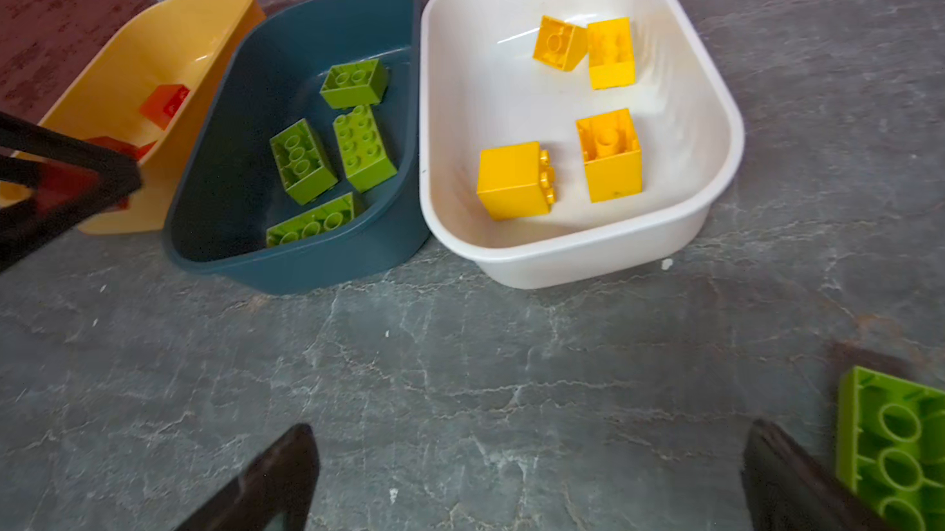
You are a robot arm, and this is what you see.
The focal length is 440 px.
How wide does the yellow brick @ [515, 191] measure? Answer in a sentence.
To fit around the yellow brick @ [515, 191], the fingers should spread 5 centimetres.

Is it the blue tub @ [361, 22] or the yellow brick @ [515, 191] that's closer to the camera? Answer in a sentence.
The blue tub @ [361, 22] and the yellow brick @ [515, 191] differ in depth, and the closer of them is the yellow brick.

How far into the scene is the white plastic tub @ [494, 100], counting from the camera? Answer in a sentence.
The white plastic tub @ [494, 100] appears at a camera distance of 35 centimetres.

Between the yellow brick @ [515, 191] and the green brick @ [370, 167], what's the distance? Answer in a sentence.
A straight line from the yellow brick @ [515, 191] to the green brick @ [370, 167] would be 12 centimetres long.

